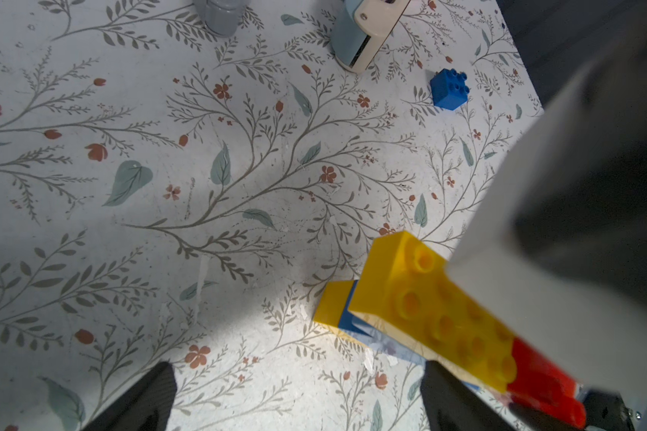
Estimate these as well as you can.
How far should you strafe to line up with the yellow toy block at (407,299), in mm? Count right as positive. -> 39
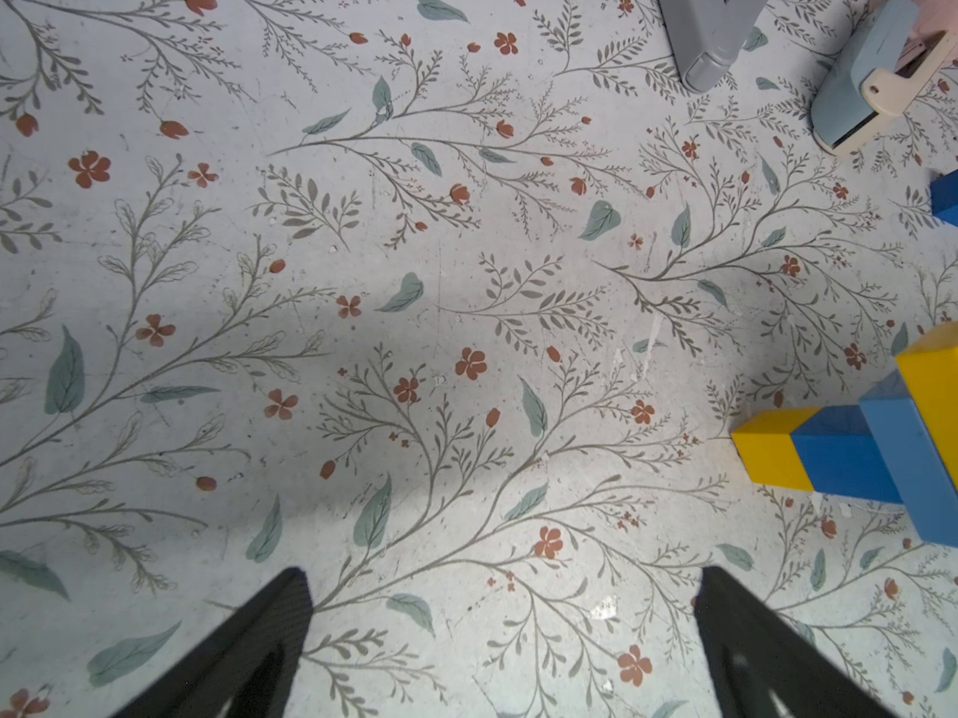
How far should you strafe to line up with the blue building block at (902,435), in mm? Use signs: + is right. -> 163
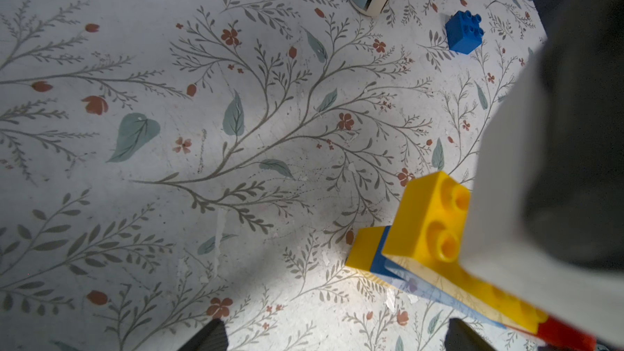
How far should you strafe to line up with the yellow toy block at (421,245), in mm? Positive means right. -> 28
